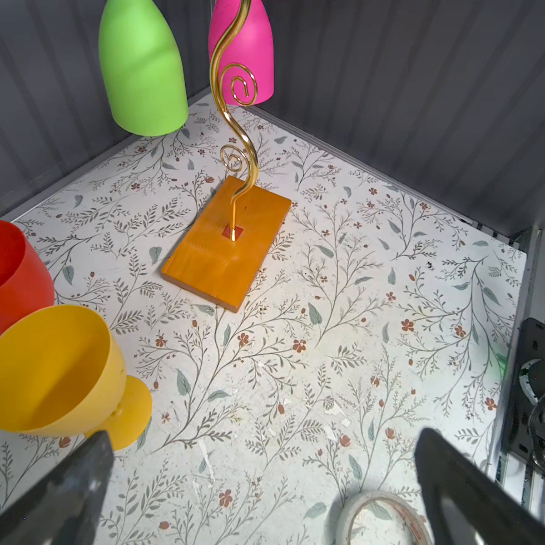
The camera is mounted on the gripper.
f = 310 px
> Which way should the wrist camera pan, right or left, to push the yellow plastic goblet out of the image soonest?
right
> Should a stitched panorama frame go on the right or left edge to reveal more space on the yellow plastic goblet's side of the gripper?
left
